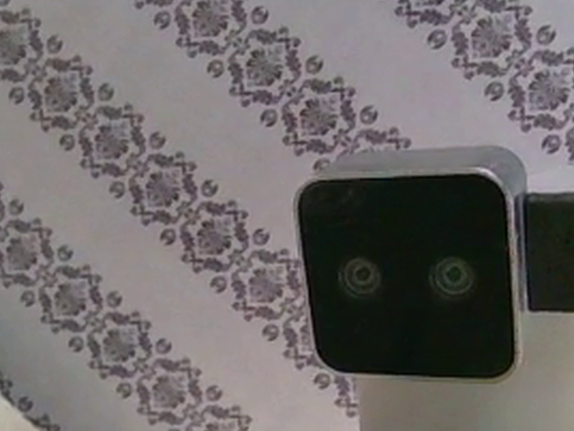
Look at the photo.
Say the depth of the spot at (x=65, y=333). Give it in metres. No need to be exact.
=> Depth: 0.75m.
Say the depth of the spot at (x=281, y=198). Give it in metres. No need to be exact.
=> Depth: 0.70m.
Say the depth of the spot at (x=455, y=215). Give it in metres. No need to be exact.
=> Depth: 0.15m.
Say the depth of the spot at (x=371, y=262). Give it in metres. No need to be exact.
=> Depth: 0.16m.
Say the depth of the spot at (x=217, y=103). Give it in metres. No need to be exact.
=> Depth: 0.70m.
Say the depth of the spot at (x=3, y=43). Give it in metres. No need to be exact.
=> Depth: 0.73m.
